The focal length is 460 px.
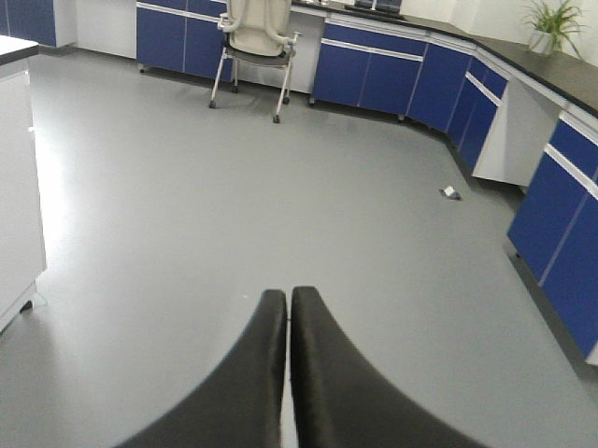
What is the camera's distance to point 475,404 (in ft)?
4.467

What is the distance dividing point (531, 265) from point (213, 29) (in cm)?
271.0

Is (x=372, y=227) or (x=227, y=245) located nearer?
(x=227, y=245)

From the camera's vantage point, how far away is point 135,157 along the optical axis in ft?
7.913

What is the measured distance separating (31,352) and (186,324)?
419mm

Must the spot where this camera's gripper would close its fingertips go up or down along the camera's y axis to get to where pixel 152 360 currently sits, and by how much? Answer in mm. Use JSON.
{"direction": "down", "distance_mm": 403}

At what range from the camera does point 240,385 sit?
7.5 cm

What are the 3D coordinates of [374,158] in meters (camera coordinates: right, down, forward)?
(0.555, -0.308, 2.991)

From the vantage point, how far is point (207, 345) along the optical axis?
137.5 centimetres

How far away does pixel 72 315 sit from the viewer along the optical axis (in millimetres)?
1394

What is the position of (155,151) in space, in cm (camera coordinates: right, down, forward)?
(-72.3, -29.4, 251.4)

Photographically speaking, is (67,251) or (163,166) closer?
(67,251)

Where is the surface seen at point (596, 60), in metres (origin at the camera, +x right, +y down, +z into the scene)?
(1.911, -0.907, 2.879)

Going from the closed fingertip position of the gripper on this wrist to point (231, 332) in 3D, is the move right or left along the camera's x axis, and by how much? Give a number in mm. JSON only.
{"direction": "left", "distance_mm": 178}

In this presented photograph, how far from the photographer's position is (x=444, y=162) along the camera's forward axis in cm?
314.2

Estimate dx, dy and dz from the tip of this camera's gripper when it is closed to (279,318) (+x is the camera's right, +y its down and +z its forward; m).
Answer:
(-0.002, -0.006, -0.023)

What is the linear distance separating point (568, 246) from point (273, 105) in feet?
8.034

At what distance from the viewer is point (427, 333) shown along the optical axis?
62.63 inches

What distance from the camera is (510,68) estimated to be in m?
2.486

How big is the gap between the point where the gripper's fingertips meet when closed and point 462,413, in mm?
1416

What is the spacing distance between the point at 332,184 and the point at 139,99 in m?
1.568

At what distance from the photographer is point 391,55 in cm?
346.8

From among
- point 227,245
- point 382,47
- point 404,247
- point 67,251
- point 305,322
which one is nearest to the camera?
point 305,322

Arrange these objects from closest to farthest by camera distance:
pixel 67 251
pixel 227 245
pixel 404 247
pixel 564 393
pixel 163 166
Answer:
pixel 564 393, pixel 67 251, pixel 227 245, pixel 404 247, pixel 163 166

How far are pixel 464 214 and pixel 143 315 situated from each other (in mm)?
1766

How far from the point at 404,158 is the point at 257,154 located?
1025 millimetres
